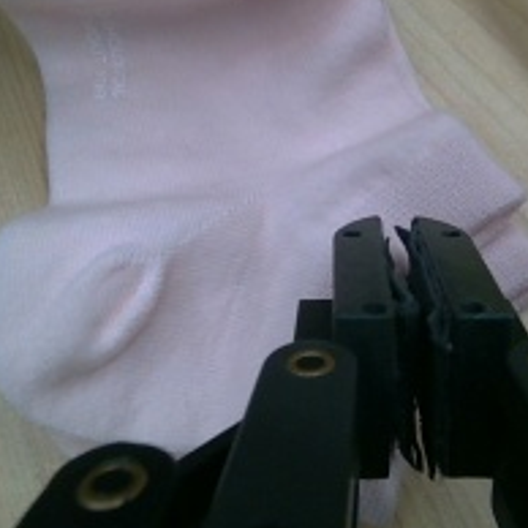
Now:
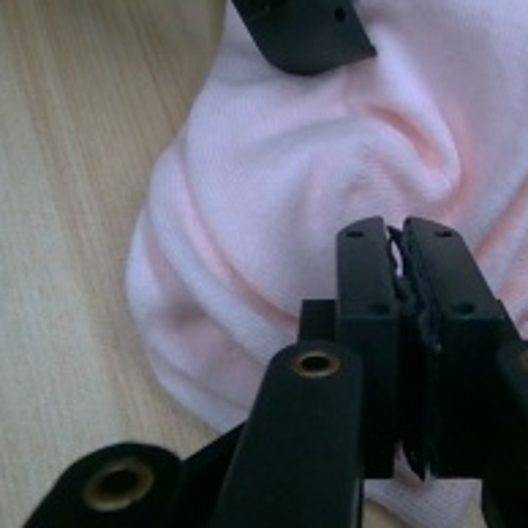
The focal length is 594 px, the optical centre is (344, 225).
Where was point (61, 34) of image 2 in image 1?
out of view
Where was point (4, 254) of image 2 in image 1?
out of view
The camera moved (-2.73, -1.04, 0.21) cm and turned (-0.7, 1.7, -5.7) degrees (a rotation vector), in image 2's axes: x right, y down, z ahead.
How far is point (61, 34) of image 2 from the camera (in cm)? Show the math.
Same point in image 1: out of view, so can't triangulate
Depth ≈ 14.0 cm
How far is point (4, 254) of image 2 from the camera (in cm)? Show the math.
Same point in image 1: out of view, so can't triangulate
Depth ≈ 11.7 cm
